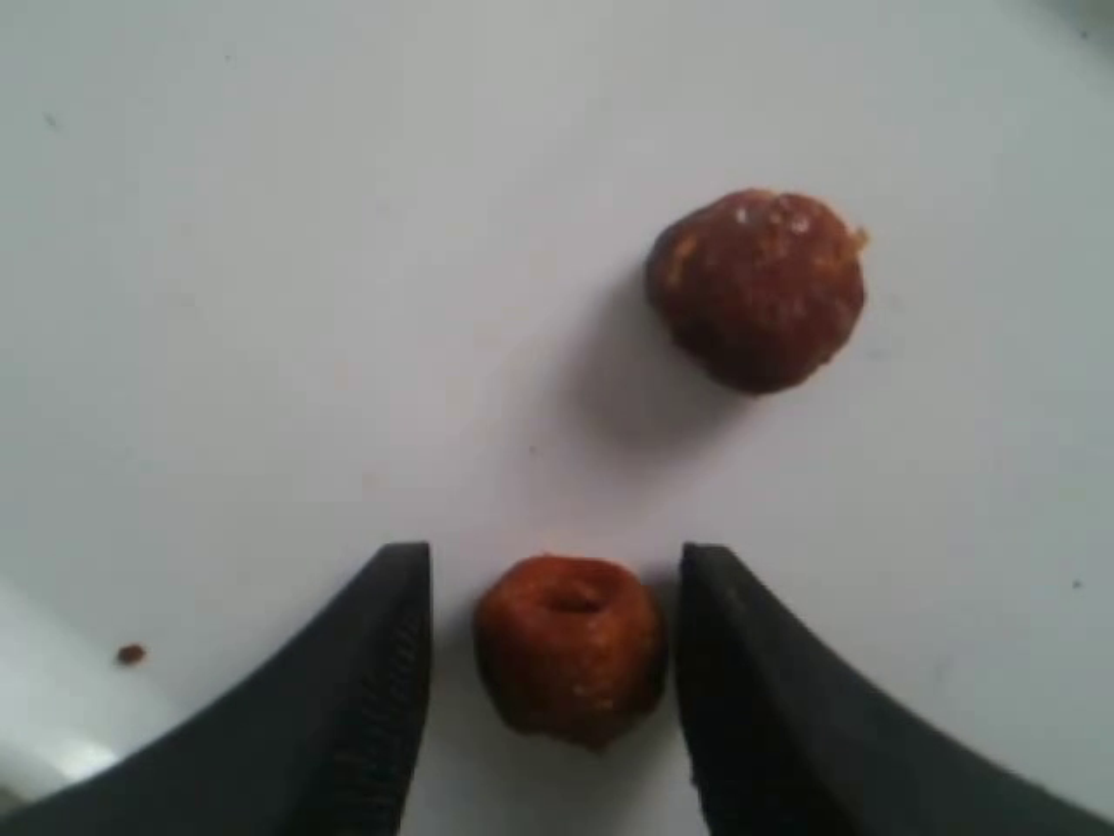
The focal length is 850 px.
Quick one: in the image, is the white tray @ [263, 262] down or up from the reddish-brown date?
Up.
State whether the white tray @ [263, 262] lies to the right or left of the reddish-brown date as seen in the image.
Left.
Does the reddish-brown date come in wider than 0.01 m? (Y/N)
Y.
